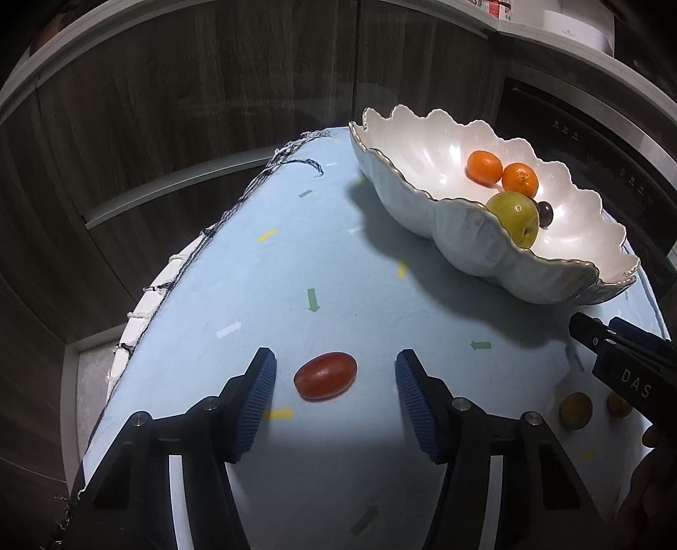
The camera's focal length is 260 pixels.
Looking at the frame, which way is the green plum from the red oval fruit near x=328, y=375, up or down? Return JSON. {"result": "up"}
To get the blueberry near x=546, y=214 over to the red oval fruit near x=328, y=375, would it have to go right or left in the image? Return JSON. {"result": "left"}
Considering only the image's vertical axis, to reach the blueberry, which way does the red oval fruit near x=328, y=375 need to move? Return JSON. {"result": "up"}
